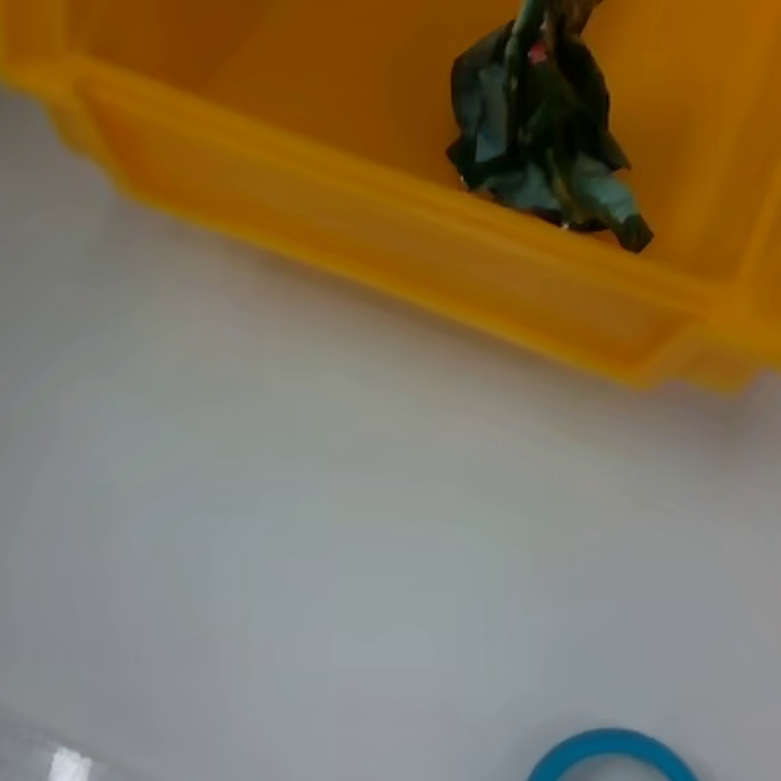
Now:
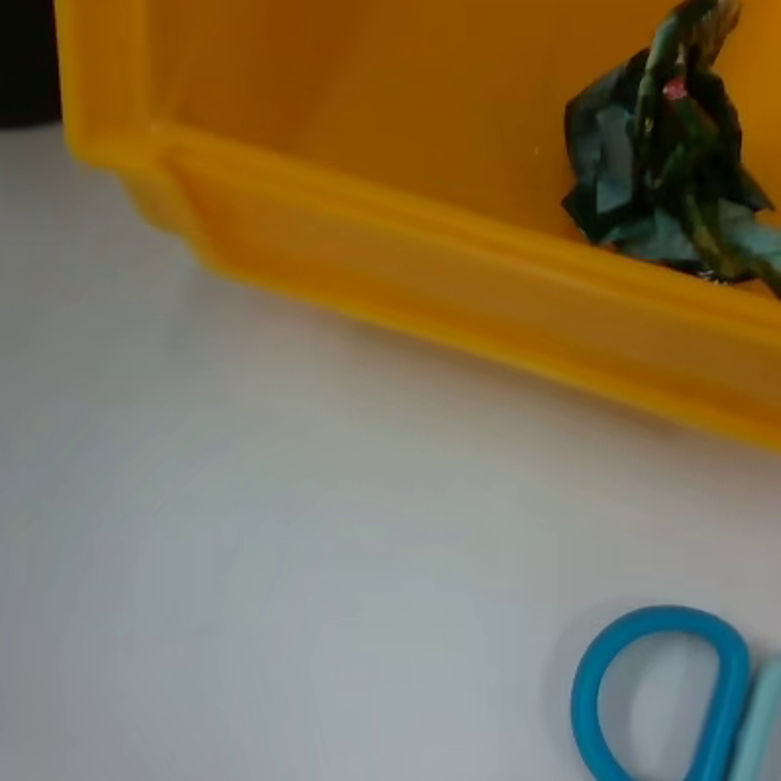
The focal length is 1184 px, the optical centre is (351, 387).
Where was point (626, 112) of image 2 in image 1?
[503, 72]
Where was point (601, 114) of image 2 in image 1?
[483, 73]
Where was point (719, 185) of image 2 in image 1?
[585, 143]
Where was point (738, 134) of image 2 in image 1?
[606, 97]
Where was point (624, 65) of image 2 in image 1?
[503, 28]
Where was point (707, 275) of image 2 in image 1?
[567, 224]
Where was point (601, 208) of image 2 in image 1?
[479, 159]
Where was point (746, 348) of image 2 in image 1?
[575, 280]
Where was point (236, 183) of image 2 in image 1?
[141, 113]
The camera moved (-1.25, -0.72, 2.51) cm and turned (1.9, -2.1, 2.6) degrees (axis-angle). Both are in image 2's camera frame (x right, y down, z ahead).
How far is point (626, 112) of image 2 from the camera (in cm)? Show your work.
Same point in image 1: (503, 72)
Lens distortion: small
Without the rotation = (503, 72) rotated by (-1.9, 2.1, -2.6) degrees = (532, 105)
Disparity in x = 532 - 626 = -94 px
Pixels from centre = 532 - 351 = 181 px
Depth = (focal length · move right - pixels from centre · move ahead) / disparity = (1184 · (-1.25) - 181 · 2.51) / (-94) = (-1480 - 454.31) / (-94) = -1934.31 / (-94) = 20.6 cm
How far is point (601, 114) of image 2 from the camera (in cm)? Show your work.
Same point in image 1: (483, 73)
Lens distortion: small
Without the rotation = (483, 73) rotated by (-1.9, 2.1, -2.6) degrees = (512, 107)
Disparity in x = 512 - 601 = -89 px
Pixels from centre = 512 - 351 = 161 px
Depth = (focal length · move right - pixels from centre · move ahead) / disparity = (1184 · (-1.25) - 161 · 2.51) / (-89) = (-1480 - 404.11) / (-89) = -1884.11 / (-89) = 21.2 cm
